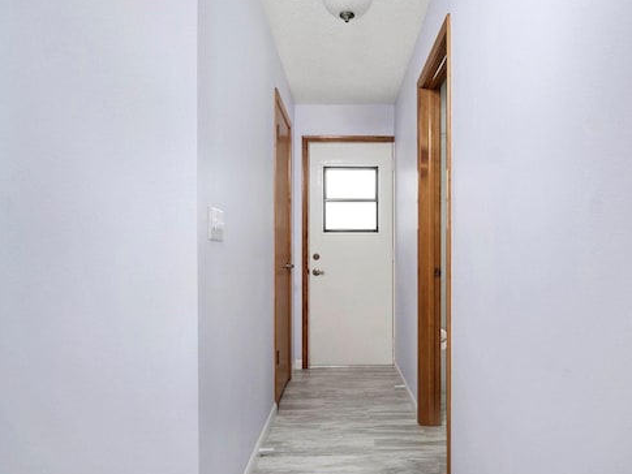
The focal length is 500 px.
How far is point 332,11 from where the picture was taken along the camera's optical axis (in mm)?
2529

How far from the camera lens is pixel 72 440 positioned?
61.9 inches

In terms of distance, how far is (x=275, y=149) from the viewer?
347cm

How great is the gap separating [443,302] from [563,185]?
3.37 m

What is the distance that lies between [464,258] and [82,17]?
4.95ft

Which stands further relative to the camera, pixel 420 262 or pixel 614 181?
pixel 420 262

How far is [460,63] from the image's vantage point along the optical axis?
2011mm

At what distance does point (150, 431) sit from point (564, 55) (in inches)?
59.3

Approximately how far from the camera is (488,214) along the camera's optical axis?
5.31 feet

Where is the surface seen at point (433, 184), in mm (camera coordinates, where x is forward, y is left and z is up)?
(2989, -705, 315)

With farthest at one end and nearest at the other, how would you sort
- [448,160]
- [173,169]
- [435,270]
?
[435,270]
[448,160]
[173,169]

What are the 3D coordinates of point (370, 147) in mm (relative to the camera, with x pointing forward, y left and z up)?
(4731, -519, 835)

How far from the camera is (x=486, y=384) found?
162 cm

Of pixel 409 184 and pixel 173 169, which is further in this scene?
pixel 409 184

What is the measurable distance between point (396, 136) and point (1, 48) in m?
3.34

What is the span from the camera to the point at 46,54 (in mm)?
1608

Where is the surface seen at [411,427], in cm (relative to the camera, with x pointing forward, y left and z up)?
(298, -58, -116)

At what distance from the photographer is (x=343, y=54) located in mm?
3515

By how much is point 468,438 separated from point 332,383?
2.29 meters

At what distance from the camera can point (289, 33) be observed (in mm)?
3220

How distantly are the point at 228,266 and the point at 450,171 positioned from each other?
103 cm

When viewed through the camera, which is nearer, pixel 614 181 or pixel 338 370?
pixel 614 181

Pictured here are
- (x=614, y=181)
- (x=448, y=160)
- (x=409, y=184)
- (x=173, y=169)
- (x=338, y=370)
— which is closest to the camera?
(x=614, y=181)
